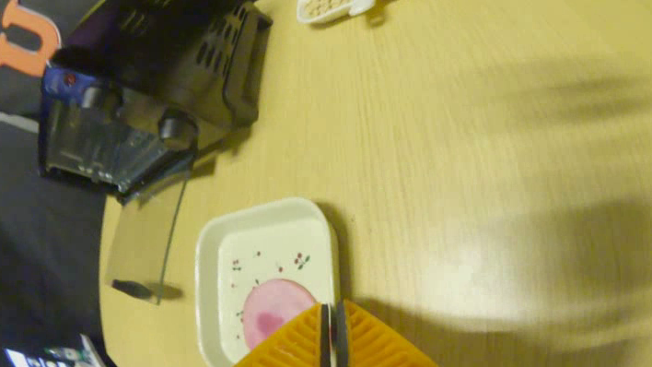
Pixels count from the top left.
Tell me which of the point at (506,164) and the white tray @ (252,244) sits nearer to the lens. The point at (506,164)
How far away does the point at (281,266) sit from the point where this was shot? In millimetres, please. 188 mm
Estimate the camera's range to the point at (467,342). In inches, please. 4.3 in
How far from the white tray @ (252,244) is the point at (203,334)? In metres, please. 0.097 m
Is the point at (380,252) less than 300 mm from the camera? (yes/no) Yes
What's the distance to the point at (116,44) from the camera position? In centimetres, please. 16.0 cm
